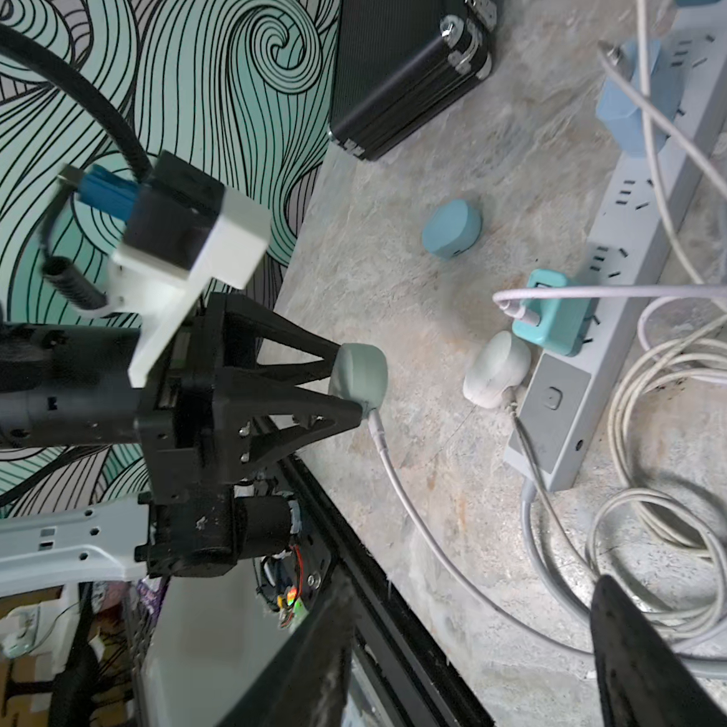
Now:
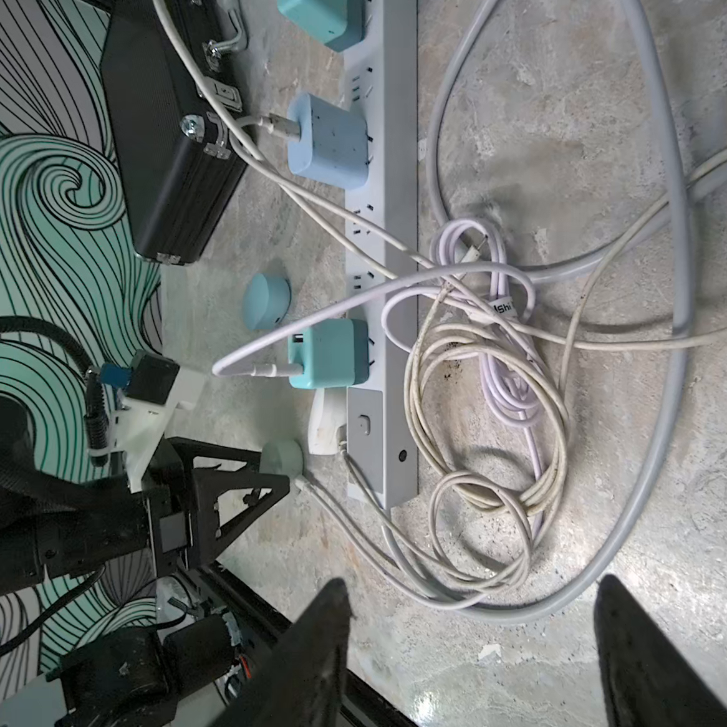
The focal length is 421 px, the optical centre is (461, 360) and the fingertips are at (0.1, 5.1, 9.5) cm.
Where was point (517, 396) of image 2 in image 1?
out of view
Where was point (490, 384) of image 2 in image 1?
out of view
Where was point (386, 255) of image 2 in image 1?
[653, 240]
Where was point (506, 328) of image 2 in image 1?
out of view
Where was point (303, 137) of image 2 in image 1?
[633, 85]
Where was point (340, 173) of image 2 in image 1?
[640, 137]
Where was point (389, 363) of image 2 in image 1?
[612, 350]
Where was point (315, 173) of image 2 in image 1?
[620, 127]
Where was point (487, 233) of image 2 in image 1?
out of view
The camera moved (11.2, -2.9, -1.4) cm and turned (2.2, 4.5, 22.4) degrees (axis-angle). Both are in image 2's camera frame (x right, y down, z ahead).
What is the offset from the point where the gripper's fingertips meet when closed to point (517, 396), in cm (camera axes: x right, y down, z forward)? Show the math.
Same point in image 1: out of view, so can't triangulate
Depth by eye: about 24.2 cm
Right of the camera: about 3.2 cm
Down from the camera: about 1.9 cm
From the fingertips = (right, down, depth) - fingertips = (3.2, 1.9, 24.2) - (0.1, 5.1, 9.5) = (3.1, -3.2, 14.7) cm
Between the fingers? no
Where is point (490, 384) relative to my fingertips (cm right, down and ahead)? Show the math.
Same point in image 1: out of view, so can't triangulate
Depth by eye: about 24.2 cm
Right of the camera = (x - centre x) * depth / focal length = (490 - 461) * 24.2 / 421 = 1.7 cm
Down from the camera = (y - centre y) * depth / focal length = (384 - 360) * 24.2 / 421 = 1.4 cm
From the fingertips = (right, down, depth) - fingertips = (1.7, 1.4, 24.2) - (0.1, 5.1, 9.5) = (1.6, -3.7, 14.7) cm
Between the fingers? no
